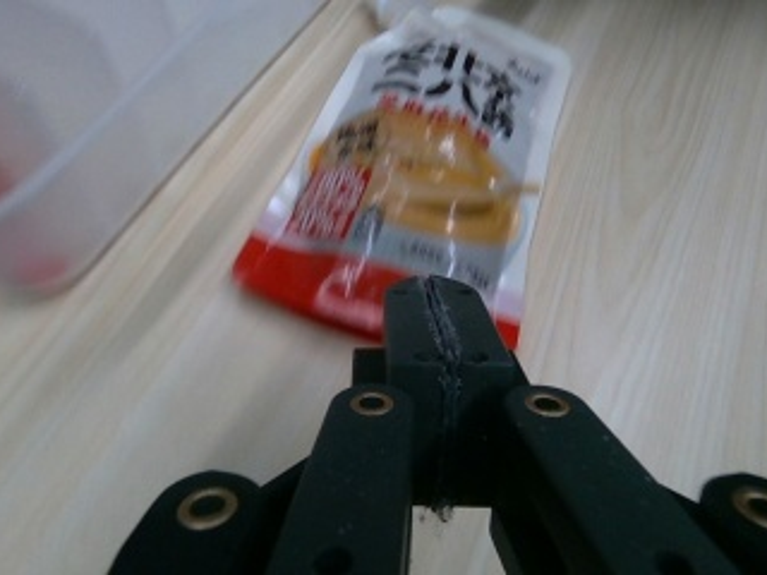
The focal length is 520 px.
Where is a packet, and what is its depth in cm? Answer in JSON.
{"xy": [408, 197], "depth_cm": 17.0}
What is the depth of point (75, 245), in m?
0.15
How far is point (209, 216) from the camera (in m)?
0.18
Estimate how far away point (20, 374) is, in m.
0.15
